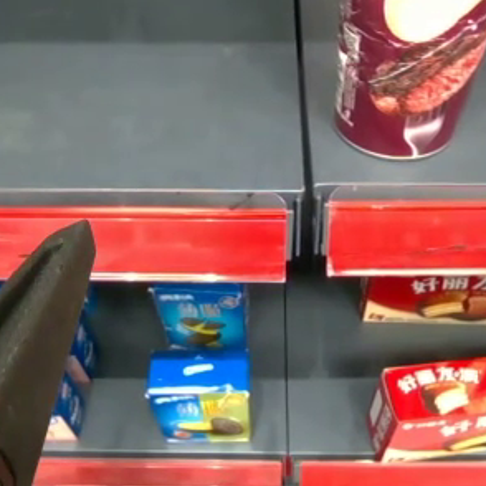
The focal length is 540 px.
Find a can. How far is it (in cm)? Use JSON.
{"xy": [422, 7], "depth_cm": 23.1}
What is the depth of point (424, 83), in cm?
25.5
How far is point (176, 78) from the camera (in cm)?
34.9
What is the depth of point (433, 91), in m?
0.259
